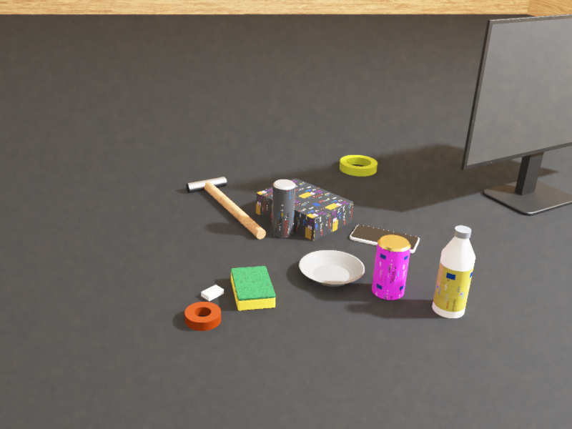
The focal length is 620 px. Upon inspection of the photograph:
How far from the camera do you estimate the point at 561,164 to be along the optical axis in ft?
6.622

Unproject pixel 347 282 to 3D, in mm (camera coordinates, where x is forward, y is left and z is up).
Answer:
(1285, -127, -141)

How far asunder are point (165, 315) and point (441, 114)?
1623 mm

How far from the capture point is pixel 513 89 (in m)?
1.537

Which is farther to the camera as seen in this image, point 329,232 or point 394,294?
point 329,232

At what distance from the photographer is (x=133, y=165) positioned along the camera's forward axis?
73.34 inches

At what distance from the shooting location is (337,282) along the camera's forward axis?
1.320 meters

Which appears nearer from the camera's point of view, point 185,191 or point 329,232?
point 329,232

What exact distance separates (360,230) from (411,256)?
0.149 metres

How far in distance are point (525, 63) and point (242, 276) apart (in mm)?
869

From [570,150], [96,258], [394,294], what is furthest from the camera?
[570,150]

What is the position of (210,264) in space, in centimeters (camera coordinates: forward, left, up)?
(137.4, 16.6, -11.0)

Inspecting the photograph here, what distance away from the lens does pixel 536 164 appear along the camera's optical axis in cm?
173.1

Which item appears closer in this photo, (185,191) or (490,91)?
(490,91)

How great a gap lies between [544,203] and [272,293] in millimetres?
902

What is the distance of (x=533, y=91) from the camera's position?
1.580 meters

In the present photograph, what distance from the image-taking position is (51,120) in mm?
2203

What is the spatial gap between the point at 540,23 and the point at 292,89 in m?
1.342

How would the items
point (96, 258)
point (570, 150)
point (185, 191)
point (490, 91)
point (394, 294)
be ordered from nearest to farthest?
point (394, 294), point (96, 258), point (490, 91), point (185, 191), point (570, 150)

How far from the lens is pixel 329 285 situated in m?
1.307

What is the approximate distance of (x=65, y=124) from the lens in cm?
217.4

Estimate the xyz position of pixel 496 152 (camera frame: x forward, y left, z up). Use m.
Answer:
(1.602, -0.541, 0.159)

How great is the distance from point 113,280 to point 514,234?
0.973m
